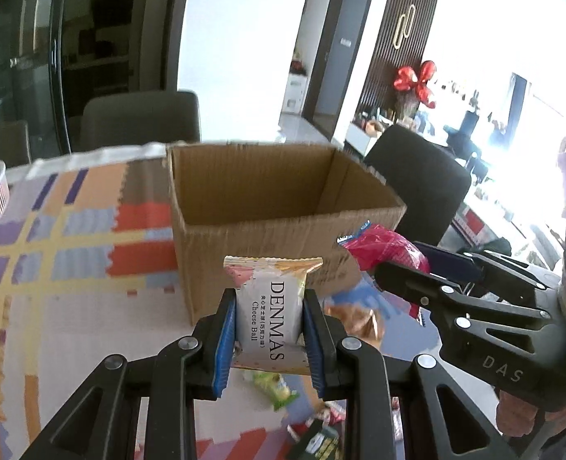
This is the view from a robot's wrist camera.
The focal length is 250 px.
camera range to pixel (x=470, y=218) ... 159.3 cm.
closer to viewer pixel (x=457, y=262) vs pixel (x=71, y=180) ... Pixel (x=457, y=262).
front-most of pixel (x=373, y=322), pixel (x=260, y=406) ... Pixel (x=260, y=406).
